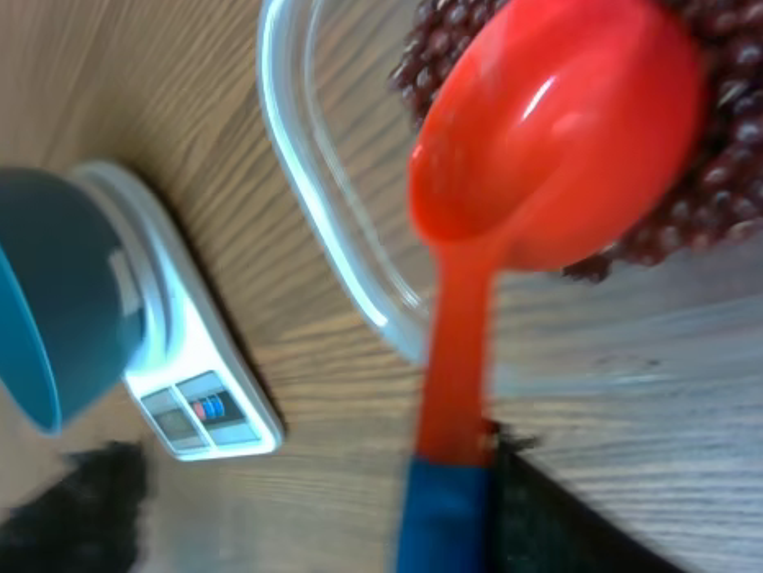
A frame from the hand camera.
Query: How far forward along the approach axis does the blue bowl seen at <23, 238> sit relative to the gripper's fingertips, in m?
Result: 0.165 metres along the approach axis.
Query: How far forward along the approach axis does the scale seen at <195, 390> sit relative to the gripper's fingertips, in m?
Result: 0.211 metres along the approach axis.
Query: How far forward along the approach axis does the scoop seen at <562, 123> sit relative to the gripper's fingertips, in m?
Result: 0.037 metres along the approach axis.
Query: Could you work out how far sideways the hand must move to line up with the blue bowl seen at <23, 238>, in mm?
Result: 143 millimetres left, approximately.
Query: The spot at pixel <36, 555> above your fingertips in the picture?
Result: No.
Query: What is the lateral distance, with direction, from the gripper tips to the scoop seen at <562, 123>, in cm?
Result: 4.8 centimetres right to line up with the scoop seen at <562, 123>.
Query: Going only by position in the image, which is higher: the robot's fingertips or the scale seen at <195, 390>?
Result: The scale seen at <195, 390> is higher in the image.
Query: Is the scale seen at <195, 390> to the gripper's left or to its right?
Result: My answer: left.
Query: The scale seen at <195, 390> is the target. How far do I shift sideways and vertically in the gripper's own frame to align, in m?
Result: Aligning the claw with the scale seen at <195, 390> in the gripper frame takes 0.082 metres left and 0.140 metres down.
